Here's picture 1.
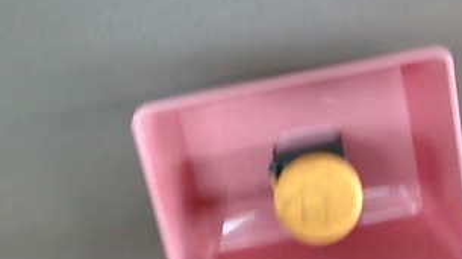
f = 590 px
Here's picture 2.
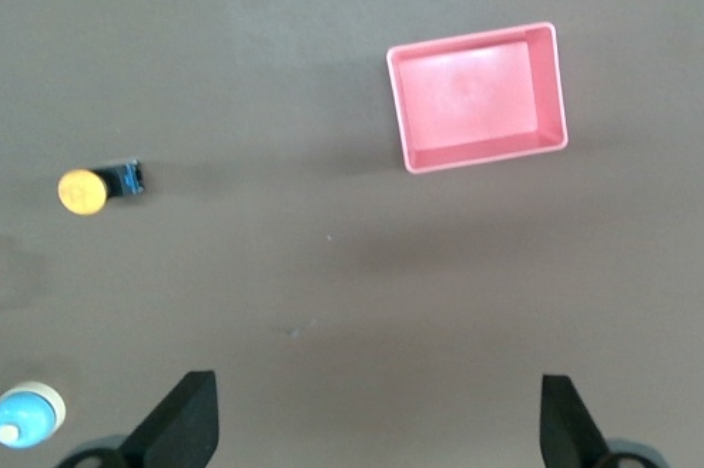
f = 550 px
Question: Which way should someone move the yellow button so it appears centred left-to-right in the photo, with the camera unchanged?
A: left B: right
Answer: B: right

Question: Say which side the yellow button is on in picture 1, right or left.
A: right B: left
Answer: A: right

